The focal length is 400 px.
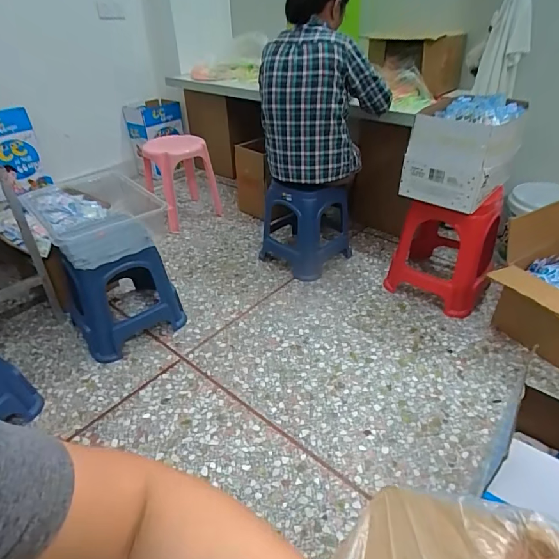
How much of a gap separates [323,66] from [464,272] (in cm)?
95.5

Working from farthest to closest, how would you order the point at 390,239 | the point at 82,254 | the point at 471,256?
1. the point at 390,239
2. the point at 471,256
3. the point at 82,254

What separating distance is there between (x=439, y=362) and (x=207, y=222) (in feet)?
4.901

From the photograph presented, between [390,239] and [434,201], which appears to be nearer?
[434,201]

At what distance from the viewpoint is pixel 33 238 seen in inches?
58.03

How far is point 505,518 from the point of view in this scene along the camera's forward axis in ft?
1.127

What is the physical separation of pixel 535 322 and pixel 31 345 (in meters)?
1.887

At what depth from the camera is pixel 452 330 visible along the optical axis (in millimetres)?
1551

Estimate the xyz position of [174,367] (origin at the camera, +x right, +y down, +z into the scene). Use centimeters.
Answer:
(-37.7, 31.5, 143.0)

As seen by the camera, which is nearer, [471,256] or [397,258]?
[471,256]

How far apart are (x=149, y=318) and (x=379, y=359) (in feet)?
2.889

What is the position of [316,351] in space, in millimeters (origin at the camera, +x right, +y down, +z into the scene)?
(139, 267, 1480)

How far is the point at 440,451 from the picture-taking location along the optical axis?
114.8cm

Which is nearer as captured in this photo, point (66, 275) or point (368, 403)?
point (368, 403)

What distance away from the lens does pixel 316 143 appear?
1526mm

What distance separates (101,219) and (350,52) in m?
1.128

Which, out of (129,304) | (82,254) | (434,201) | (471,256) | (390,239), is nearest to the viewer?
(82,254)

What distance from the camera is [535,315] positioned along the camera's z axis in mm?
1449

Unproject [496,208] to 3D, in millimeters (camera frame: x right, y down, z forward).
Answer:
(817, -266, 1500)

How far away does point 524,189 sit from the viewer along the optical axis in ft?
5.872

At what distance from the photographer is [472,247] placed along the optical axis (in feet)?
5.025

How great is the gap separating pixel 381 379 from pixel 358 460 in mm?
315

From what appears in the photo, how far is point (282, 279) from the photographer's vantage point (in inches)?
72.94
